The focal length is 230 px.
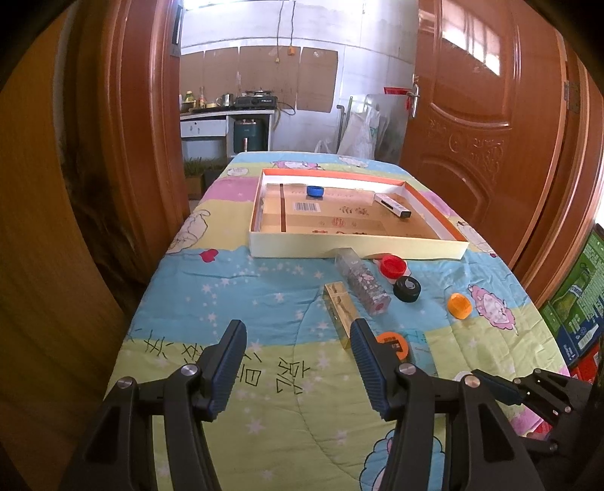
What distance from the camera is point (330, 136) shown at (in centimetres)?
192.9

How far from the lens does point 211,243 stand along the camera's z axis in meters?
0.27

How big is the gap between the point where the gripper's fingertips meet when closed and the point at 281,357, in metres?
0.05

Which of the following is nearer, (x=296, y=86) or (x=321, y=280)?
(x=321, y=280)

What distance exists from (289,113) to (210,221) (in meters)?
1.96

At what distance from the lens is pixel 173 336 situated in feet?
0.54

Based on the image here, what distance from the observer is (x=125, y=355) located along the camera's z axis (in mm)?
142

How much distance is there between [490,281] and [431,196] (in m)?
0.31

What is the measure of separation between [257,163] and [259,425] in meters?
0.57

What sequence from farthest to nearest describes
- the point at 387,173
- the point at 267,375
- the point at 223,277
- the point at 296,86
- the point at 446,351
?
1. the point at 296,86
2. the point at 387,173
3. the point at 223,277
4. the point at 446,351
5. the point at 267,375

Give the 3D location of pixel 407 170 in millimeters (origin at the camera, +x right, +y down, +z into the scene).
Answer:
(550, -480, 1023)

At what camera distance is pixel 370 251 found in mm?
263

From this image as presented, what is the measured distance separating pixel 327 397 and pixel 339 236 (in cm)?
16.3

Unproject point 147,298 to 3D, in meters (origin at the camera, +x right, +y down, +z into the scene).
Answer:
(-0.151, 0.034, 0.192)

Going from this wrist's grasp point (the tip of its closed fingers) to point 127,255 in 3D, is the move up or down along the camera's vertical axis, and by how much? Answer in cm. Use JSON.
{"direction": "up", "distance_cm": 4.3}

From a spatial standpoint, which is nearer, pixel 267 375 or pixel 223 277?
pixel 267 375

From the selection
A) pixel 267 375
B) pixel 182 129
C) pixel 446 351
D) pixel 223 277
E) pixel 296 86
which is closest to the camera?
pixel 267 375

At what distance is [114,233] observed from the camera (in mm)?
171

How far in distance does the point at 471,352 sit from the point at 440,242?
147 millimetres

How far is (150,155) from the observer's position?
20.1 cm

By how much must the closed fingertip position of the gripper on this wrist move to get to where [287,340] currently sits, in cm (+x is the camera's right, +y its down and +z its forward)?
(-1.0, 2.6, 5.0)

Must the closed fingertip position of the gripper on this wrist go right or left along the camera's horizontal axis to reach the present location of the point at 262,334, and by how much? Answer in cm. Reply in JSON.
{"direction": "left", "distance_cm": 3.1}

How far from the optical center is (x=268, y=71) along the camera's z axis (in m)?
1.54

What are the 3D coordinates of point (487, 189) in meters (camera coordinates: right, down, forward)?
(0.611, -0.242, 0.541)

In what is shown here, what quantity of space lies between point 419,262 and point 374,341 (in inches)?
8.63

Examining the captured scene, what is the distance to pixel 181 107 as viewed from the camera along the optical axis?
133.3 cm

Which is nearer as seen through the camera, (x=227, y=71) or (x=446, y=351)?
(x=446, y=351)
